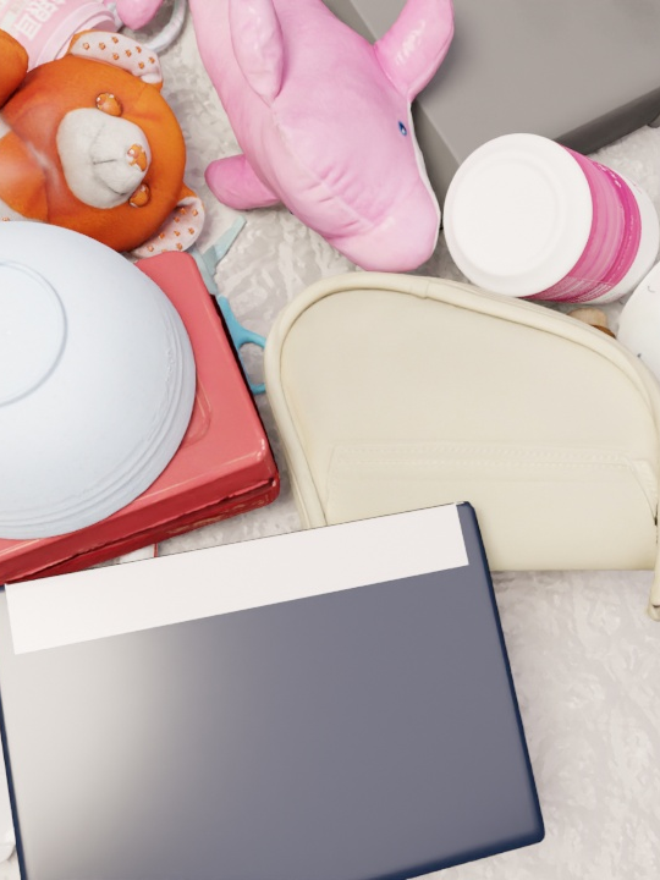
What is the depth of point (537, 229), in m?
0.63
